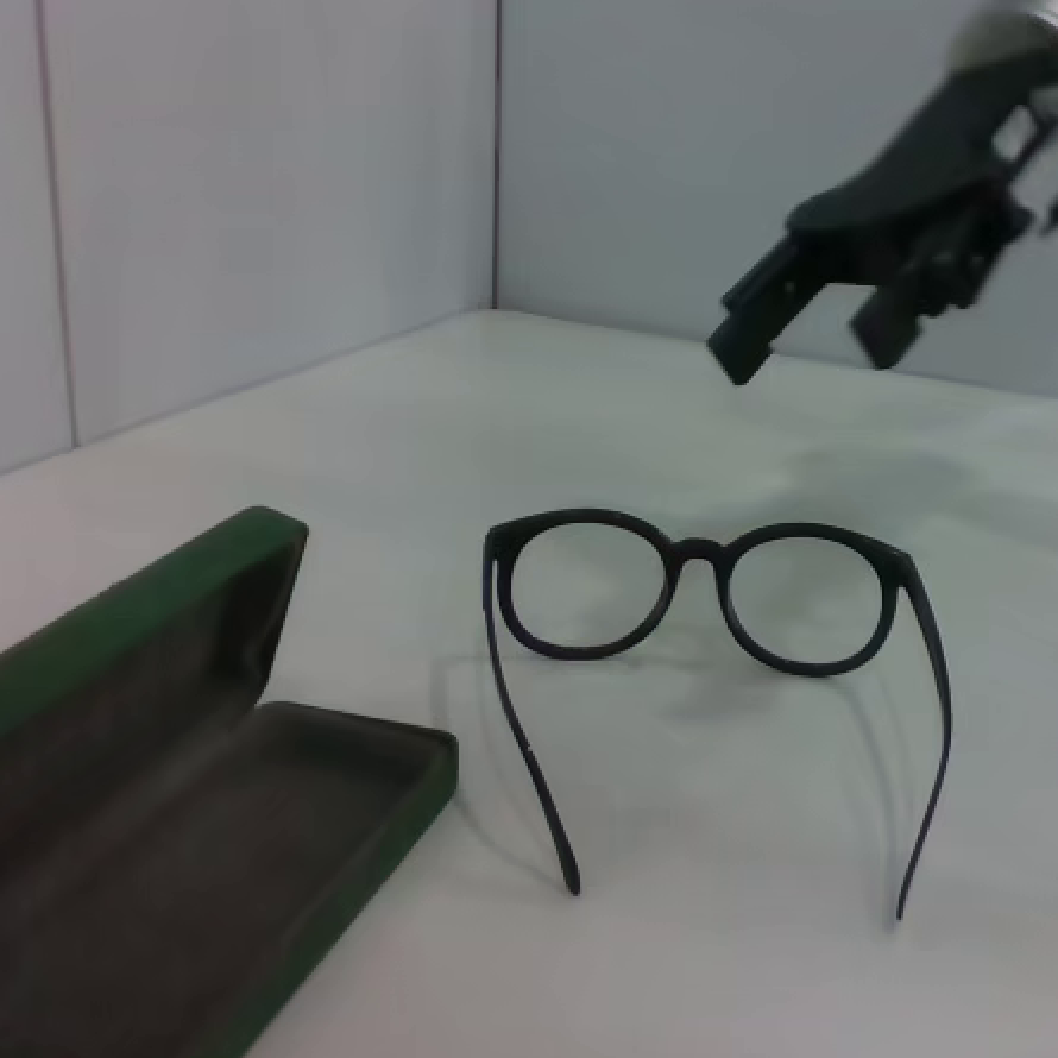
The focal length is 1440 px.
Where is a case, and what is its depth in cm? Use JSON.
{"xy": [141, 835], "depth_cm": 37.4}
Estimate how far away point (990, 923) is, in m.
0.379
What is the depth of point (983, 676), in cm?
51.5
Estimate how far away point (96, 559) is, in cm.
55.9
